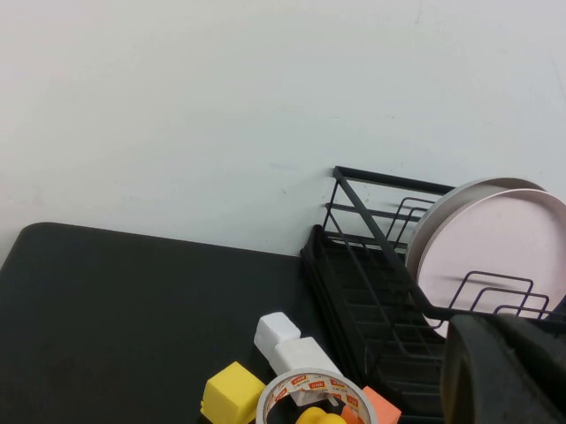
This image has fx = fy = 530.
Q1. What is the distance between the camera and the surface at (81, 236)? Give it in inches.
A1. Its depth is about 25.3 in.

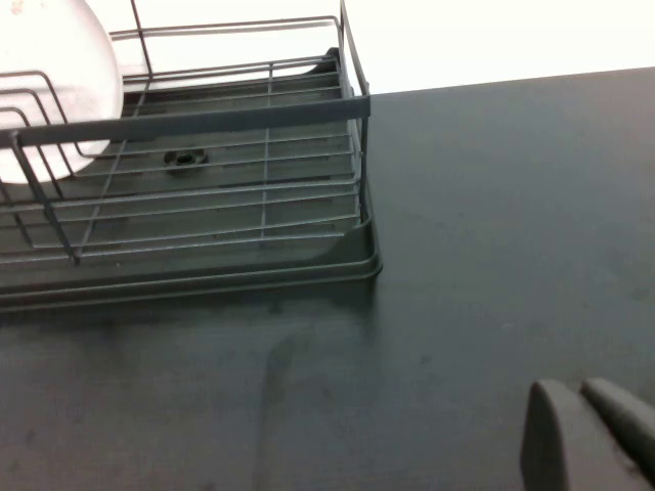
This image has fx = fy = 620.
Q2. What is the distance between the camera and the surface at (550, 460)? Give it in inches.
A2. Its depth is about 4.0 in.

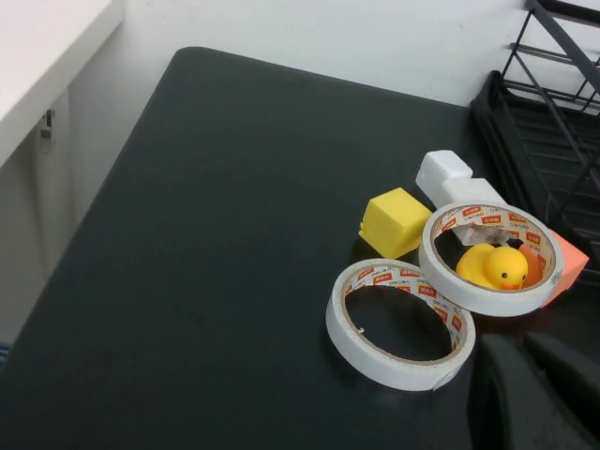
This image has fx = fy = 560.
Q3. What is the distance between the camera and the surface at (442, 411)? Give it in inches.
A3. Its depth is about 13.2 in.

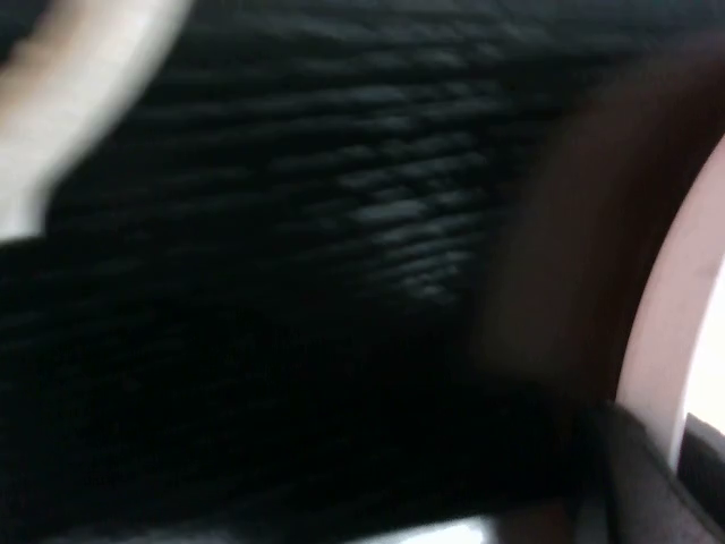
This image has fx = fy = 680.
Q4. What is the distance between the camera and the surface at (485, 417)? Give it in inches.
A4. Its depth is about 4.7 in.

